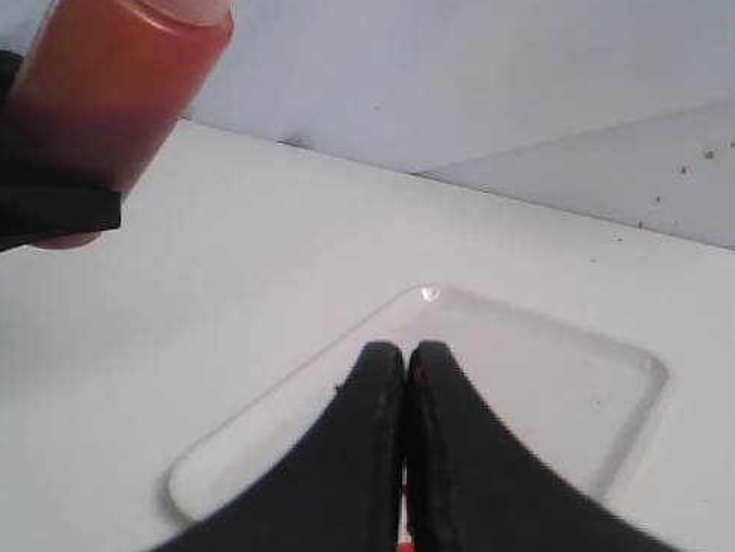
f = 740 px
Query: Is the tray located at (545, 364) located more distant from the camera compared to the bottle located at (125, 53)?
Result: yes
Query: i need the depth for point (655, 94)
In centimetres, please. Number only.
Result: 59.5
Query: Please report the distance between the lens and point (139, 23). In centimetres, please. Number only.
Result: 26.3
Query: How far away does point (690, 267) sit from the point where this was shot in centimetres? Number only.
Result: 60.4
